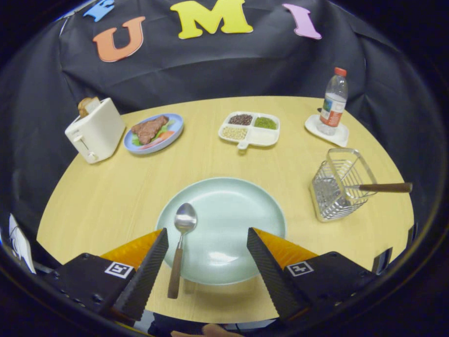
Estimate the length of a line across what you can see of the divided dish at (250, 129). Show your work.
Real size ≈ 16.2 cm
Edges: (219, 129), (280, 133)
Size in the image = √((280 - 219)² + (133 - 129)²) = 61 px
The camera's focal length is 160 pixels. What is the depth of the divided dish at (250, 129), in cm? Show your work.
Depth = focal length · real size / size in the image = 160 · 16.2 / 61 = 42.5 cm
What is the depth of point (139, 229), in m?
0.24
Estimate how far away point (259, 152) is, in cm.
35.2
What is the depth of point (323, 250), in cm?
16.1
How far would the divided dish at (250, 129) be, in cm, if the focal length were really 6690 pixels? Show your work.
Depth = focal length · real size / size in the image = 6690 · 16.2 / 61 = 1776.7 cm
